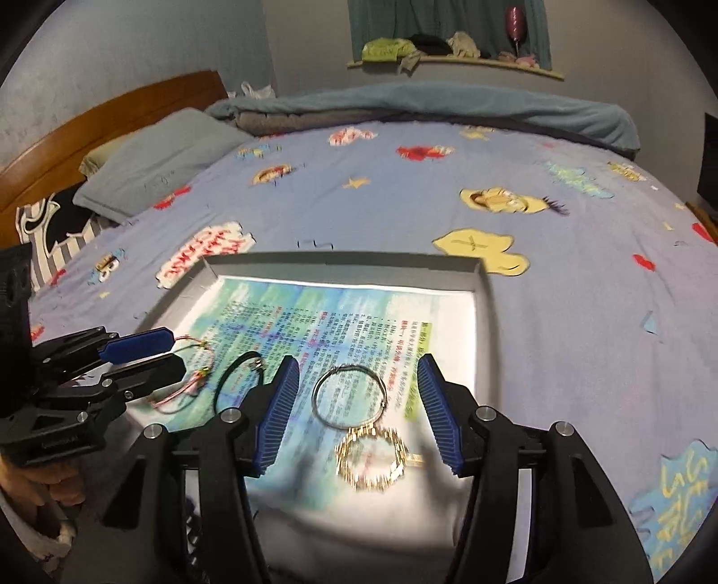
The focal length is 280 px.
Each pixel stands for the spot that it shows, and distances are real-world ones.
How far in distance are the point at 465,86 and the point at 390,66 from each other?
123.4 centimetres

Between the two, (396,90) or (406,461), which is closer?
(406,461)

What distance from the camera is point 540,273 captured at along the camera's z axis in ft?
0.712

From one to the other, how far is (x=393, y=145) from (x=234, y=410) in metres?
0.678

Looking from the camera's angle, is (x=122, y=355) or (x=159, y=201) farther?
(x=159, y=201)

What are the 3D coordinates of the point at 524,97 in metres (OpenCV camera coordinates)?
(0.581, -0.678, 0.632)

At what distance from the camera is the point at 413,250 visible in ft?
0.896

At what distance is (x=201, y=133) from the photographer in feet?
2.802

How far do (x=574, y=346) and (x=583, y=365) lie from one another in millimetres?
17

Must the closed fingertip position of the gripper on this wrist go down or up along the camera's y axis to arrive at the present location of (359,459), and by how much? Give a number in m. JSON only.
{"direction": "down", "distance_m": 0.057}

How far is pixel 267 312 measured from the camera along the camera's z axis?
244 millimetres

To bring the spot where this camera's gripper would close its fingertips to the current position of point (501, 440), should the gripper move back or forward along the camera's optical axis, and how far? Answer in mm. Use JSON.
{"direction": "back", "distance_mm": 69}

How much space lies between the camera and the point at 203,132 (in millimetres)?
862

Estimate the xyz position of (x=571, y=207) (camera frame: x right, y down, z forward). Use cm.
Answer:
(31.7, -12.9, 29.9)

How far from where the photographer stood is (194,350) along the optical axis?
0.732 feet

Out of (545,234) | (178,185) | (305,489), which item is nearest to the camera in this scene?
(305,489)

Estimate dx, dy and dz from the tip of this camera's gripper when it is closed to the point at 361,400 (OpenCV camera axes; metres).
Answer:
(0.003, 0.031, 0.038)

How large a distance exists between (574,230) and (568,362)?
8.23 inches

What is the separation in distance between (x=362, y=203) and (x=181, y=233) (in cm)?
33.4

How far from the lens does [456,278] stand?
211mm

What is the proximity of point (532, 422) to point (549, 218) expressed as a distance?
0.275m

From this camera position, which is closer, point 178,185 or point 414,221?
point 414,221

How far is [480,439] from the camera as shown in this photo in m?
0.066

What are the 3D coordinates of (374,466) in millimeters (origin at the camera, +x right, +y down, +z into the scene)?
(10, 96, 133)

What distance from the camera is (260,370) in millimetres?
198

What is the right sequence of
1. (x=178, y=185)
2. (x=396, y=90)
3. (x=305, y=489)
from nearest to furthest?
1. (x=305, y=489)
2. (x=178, y=185)
3. (x=396, y=90)

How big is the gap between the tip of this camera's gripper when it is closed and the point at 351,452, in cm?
5.6
